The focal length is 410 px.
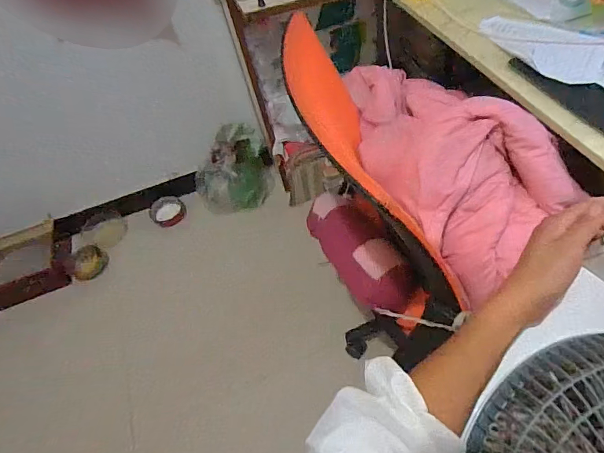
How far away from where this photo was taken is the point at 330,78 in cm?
77.3

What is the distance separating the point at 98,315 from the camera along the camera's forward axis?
1435 mm

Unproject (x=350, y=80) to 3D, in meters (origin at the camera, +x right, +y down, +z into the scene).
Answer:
(0.107, -0.320, 0.855)

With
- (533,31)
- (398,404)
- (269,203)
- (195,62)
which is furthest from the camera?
(269,203)

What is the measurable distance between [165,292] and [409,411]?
1459 millimetres

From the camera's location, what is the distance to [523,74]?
0.707 metres

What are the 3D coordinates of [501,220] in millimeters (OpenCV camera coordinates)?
(291, -10, 559)

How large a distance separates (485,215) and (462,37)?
46.1cm

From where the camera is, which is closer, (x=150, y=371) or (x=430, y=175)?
(x=430, y=175)

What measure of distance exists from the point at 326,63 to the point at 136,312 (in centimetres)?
123.4

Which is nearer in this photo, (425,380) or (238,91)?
(425,380)

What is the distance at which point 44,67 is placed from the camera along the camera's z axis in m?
1.027

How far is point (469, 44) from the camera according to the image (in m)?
0.774

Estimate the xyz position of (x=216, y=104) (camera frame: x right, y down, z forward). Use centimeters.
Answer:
(-30.1, -44.8, 149.2)

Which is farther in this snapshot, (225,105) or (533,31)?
(225,105)

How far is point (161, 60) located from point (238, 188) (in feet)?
1.686

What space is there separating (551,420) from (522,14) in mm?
885

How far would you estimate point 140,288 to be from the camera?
1.659m

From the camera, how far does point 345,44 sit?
1321 mm

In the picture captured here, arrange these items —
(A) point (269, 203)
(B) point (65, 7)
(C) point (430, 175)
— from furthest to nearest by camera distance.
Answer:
(A) point (269, 203) > (B) point (65, 7) > (C) point (430, 175)

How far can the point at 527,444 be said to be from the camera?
1.046 feet

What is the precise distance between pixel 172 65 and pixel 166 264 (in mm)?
738

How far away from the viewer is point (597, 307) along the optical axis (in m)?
0.403
